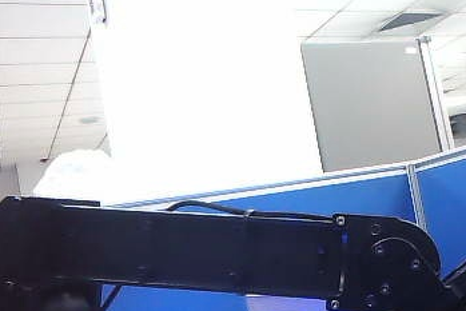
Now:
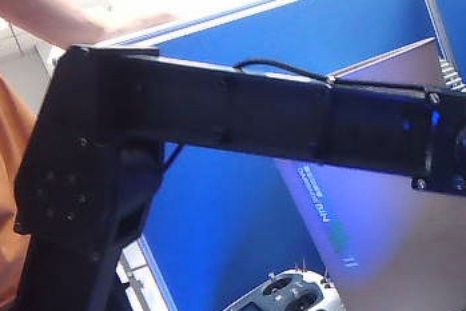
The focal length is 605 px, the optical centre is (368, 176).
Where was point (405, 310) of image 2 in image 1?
out of view
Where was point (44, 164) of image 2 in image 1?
moved
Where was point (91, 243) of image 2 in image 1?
moved
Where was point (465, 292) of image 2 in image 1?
out of view
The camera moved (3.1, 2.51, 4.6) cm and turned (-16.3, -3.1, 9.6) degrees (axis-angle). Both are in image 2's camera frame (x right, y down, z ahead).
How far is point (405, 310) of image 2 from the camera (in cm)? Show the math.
In image 1: out of view, so can't triangulate
Depth by eye ≈ 57.9 cm
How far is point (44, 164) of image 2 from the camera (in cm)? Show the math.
In image 1: it moved, so can't triangulate
Depth by eye ≈ 36.9 cm
